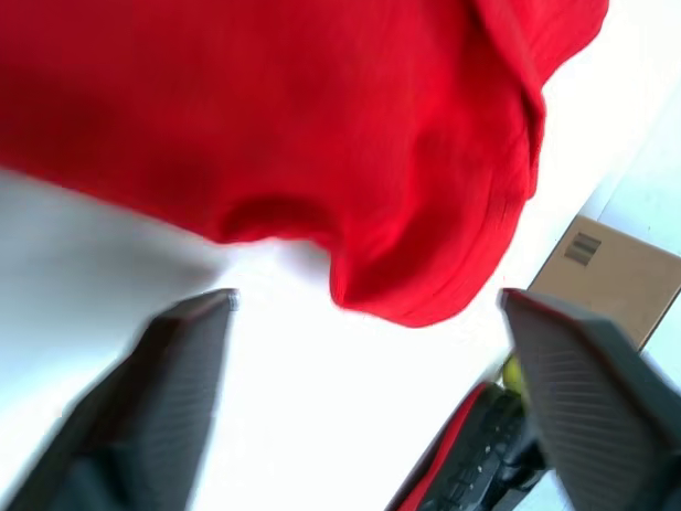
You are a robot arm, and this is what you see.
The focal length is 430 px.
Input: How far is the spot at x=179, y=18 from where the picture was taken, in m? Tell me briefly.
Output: The spot at x=179, y=18 sits 0.080 m from the camera.
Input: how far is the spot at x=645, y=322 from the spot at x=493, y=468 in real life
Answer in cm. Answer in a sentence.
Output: In the real scene, the spot at x=493, y=468 and the spot at x=645, y=322 are separated by 17.1 cm, point to point.
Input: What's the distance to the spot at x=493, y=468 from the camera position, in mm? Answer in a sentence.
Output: The estimated depth of the spot at x=493, y=468 from the camera is 367 mm.
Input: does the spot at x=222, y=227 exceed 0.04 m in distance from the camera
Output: yes
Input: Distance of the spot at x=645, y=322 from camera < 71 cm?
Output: yes
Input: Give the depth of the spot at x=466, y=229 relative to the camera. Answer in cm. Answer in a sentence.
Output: Along the camera's viewing axis, the spot at x=466, y=229 is 13.2 cm out.
